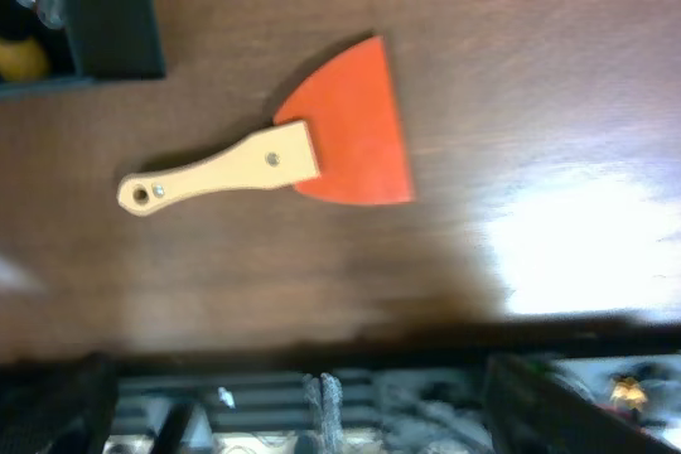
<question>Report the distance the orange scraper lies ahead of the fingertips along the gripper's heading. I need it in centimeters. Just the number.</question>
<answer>17.2</answer>
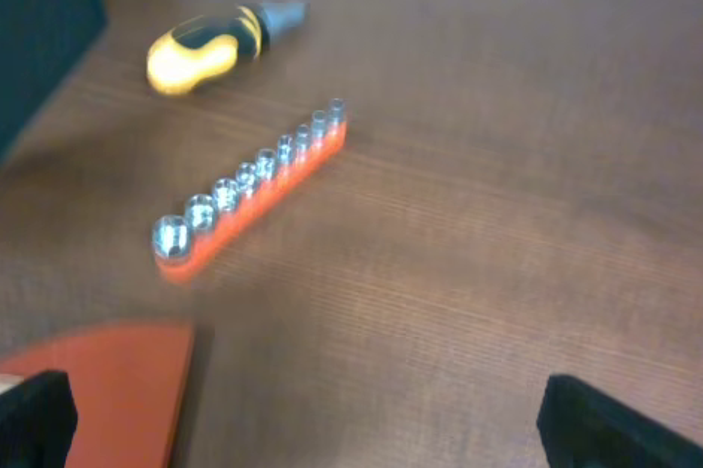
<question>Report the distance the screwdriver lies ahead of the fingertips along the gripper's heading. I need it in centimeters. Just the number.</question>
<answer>19.5</answer>
